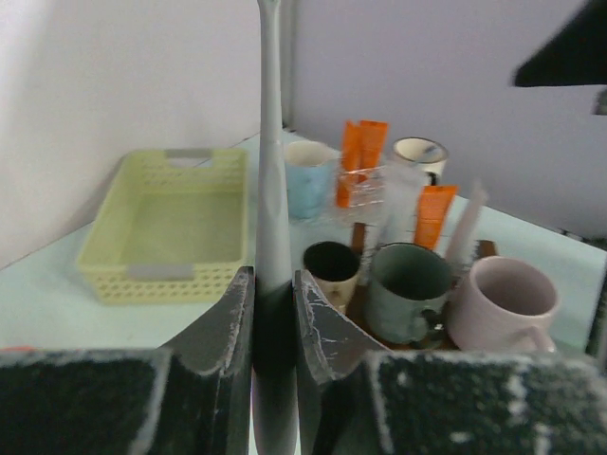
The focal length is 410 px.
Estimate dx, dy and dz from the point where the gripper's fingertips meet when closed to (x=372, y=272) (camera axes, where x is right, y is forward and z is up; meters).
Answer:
(0.085, 0.309, -0.031)

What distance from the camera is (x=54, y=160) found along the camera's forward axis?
603mm

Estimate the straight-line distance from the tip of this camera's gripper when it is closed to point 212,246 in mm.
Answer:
513

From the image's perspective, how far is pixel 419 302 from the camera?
1.405 feet

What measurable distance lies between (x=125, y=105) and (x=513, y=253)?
67.7 cm

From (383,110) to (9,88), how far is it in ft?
2.187

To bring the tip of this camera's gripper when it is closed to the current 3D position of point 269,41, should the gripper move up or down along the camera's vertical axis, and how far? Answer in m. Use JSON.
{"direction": "up", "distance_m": 0.090}

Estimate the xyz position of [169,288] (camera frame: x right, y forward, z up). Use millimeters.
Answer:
(-175, 521, -79)

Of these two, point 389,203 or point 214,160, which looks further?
point 214,160

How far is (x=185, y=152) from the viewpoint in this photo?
2.311ft

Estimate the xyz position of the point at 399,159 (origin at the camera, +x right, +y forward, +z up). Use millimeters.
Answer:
(159, 686, 113)

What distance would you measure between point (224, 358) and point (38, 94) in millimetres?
634

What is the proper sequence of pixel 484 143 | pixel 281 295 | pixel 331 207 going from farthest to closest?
1. pixel 484 143
2. pixel 331 207
3. pixel 281 295

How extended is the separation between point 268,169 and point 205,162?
650 mm

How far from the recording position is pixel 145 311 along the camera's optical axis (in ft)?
1.771

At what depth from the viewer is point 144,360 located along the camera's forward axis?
0.118ft

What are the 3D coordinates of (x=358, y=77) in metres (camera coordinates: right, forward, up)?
(0.116, 0.870, 0.319)

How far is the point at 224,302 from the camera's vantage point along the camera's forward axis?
4.18 inches

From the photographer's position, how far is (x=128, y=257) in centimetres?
61.4

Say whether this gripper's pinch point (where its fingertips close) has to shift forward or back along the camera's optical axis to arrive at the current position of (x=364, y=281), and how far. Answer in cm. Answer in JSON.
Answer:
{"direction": "forward", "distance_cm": 37.9}

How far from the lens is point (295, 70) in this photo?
0.952 meters

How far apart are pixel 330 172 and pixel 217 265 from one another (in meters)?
0.258

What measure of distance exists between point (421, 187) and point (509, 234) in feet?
0.959

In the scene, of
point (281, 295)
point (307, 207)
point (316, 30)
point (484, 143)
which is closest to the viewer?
point (281, 295)

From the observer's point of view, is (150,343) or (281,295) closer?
(281,295)

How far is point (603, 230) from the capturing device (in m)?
0.740

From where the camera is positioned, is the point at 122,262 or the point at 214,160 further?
the point at 214,160
